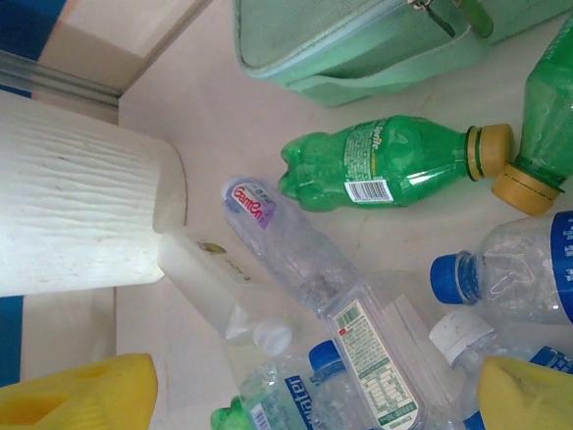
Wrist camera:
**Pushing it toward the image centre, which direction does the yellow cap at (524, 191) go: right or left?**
left

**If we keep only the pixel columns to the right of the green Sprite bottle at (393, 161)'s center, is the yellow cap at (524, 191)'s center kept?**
yes

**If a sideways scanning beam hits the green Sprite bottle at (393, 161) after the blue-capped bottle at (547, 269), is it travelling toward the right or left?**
left

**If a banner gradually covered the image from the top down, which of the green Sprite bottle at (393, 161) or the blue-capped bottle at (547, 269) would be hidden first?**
the green Sprite bottle

